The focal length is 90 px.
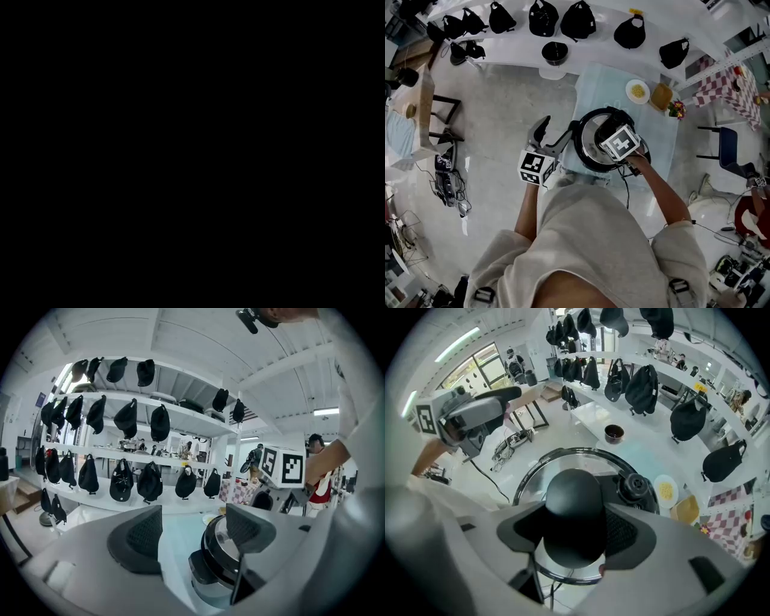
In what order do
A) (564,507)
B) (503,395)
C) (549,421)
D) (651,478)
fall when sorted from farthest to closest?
1. (549,421)
2. (651,478)
3. (503,395)
4. (564,507)

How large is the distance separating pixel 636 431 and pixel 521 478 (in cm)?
138.3

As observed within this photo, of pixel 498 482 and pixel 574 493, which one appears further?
pixel 498 482

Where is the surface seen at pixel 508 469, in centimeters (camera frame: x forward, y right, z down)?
(122.5, -106.3, 15.6)

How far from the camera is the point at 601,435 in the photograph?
110.4cm

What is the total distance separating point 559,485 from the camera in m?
0.103

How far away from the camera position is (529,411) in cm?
151.8

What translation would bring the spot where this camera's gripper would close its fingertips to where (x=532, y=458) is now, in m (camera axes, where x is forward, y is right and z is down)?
(1.177, -0.651, -0.075)

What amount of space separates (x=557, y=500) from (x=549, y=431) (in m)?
1.606

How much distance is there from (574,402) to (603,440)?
67.1cm

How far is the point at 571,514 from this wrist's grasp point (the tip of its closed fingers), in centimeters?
1.7

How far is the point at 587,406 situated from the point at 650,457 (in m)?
1.447

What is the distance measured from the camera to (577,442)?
1.335 metres

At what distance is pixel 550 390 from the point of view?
2.323 meters

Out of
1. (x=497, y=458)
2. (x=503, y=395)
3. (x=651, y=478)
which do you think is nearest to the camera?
(x=503, y=395)

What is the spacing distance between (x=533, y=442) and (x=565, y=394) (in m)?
0.904

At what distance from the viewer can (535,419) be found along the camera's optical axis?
1717 mm

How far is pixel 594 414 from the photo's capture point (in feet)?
4.357

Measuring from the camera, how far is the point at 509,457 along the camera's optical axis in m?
1.305

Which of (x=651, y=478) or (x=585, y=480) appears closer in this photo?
(x=585, y=480)

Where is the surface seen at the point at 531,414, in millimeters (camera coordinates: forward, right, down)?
(1603, -901, -898)

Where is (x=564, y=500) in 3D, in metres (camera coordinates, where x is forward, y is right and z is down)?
(0.096, -0.014, 0.046)

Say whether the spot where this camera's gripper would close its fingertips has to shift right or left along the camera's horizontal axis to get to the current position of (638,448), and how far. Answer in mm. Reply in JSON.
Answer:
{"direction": "right", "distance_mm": 335}

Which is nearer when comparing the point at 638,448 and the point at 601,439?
the point at 638,448

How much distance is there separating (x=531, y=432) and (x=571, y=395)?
0.964 meters

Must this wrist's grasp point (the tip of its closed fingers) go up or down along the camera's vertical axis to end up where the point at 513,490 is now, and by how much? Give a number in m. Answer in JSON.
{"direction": "down", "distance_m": 0.370}

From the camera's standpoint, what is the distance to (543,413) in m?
1.872
